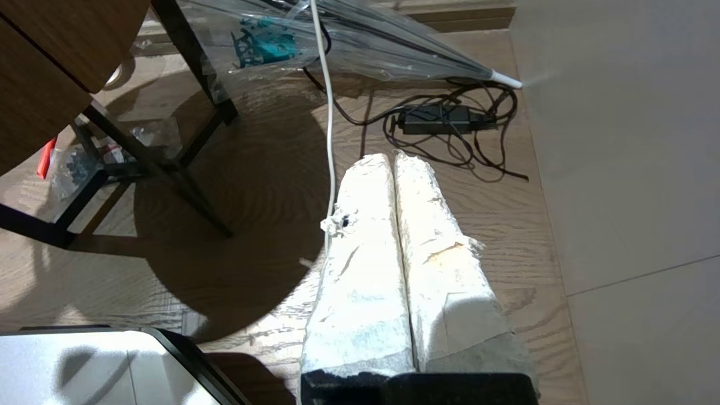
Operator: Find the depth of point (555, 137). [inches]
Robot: 24.5 inches
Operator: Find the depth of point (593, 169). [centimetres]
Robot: 52.2 centimetres
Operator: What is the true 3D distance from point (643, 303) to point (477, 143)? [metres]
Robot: 0.359 metres
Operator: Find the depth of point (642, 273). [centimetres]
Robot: 44.0 centimetres
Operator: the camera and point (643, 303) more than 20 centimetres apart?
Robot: yes
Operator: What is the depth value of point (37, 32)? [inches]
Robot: 9.7 inches
